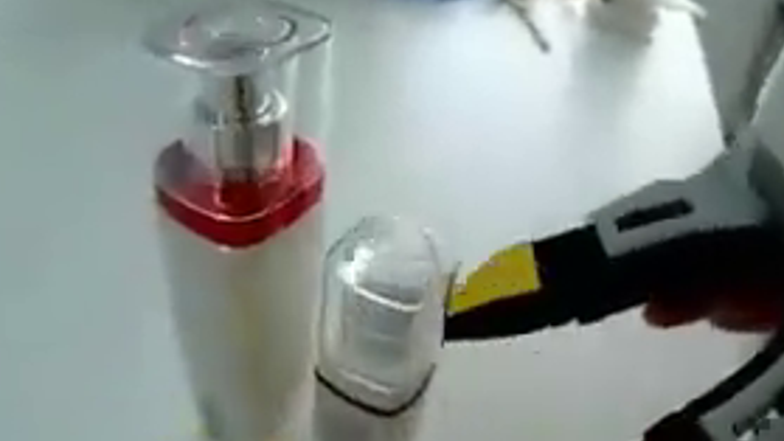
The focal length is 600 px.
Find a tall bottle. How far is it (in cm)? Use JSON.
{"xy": [243, 161], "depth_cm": 13.7}
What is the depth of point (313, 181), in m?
0.152
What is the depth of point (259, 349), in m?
0.167
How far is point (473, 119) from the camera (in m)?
0.465
